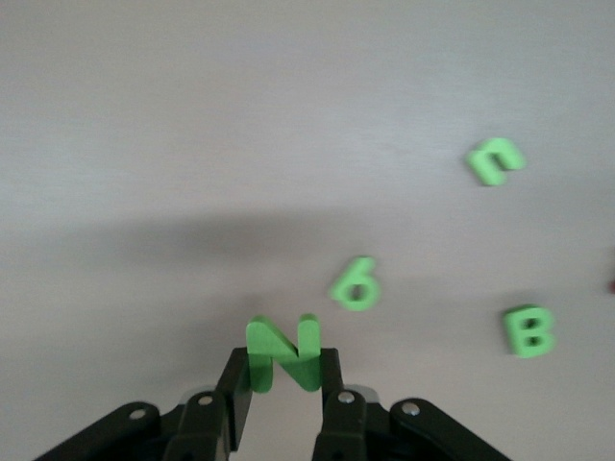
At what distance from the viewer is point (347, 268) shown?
23.5cm

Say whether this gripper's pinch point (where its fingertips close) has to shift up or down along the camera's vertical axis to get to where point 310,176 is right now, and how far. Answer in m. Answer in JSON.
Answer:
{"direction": "up", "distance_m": 0.094}

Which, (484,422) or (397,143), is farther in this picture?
(484,422)

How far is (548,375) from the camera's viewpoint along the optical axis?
0.239 metres

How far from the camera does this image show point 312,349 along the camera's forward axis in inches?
5.98

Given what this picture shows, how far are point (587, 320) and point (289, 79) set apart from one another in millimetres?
240

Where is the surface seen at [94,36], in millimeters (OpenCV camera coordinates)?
(-130, -119, 224)

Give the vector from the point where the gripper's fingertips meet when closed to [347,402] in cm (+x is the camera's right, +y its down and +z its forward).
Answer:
(2.2, -0.7, -5.0)

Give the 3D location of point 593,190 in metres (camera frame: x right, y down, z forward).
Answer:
(0.173, -0.025, 0.224)

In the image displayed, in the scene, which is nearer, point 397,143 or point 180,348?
point 397,143

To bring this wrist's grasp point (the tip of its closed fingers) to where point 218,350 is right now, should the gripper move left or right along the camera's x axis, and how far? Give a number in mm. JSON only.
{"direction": "left", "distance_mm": 49}

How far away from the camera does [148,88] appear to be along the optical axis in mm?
226

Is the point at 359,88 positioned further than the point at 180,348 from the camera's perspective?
No

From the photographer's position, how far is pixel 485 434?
246mm

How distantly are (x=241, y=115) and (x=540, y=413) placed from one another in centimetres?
27.3

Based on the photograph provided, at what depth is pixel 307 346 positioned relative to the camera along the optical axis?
0.497 ft

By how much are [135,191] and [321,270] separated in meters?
0.128

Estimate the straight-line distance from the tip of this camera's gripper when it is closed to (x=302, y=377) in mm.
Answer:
13

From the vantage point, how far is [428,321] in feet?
0.780

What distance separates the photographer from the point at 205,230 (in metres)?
0.236

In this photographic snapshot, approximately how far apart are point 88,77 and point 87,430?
209mm

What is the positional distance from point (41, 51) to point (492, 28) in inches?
10.67

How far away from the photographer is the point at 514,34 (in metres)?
0.215

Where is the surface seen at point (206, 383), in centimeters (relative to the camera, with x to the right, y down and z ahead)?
(-6.9, 10.2, 24.9)

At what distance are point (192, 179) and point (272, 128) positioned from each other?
0.059 m
